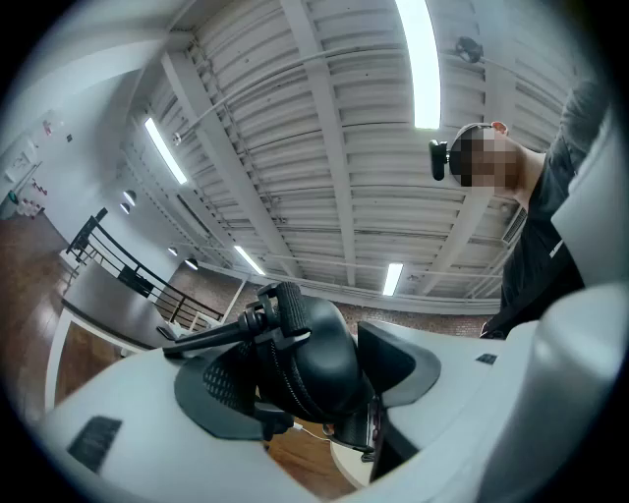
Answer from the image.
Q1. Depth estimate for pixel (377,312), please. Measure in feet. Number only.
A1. 11.3

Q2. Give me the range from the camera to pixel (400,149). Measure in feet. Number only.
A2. 4.4

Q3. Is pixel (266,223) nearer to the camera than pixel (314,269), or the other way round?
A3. pixel (266,223)

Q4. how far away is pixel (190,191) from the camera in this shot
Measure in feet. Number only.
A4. 9.4

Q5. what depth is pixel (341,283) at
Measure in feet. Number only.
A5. 13.9

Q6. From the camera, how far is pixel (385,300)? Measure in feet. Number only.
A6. 11.5

